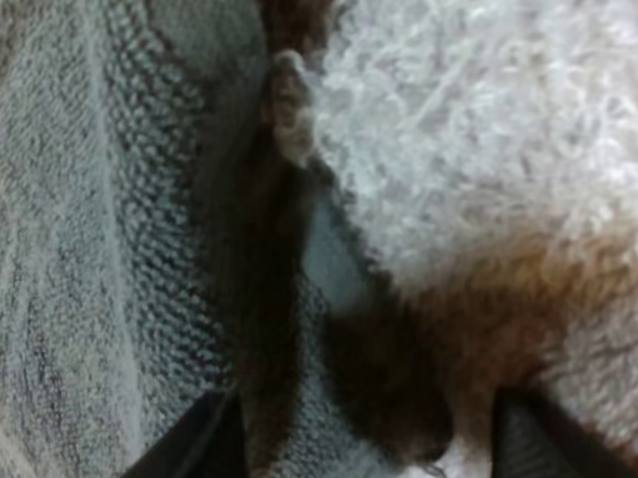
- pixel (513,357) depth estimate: 10.5 cm
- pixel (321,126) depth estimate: 11.8 cm
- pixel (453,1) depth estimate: 9.8 cm
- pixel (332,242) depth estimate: 12.2 cm
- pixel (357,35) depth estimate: 10.9 cm
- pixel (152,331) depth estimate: 13.3 cm
